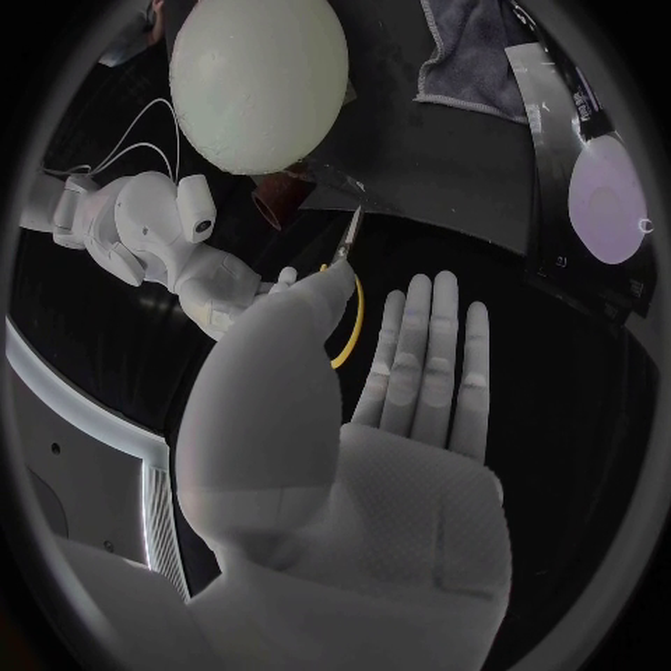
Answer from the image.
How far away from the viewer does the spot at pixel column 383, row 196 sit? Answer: Maybe 0.251 metres.
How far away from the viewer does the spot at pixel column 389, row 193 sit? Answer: Maybe 0.240 metres.
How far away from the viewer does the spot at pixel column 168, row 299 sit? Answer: Maybe 0.867 metres.
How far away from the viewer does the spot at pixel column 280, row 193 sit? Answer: Maybe 0.324 metres.
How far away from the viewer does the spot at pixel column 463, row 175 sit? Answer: Maybe 0.142 metres.
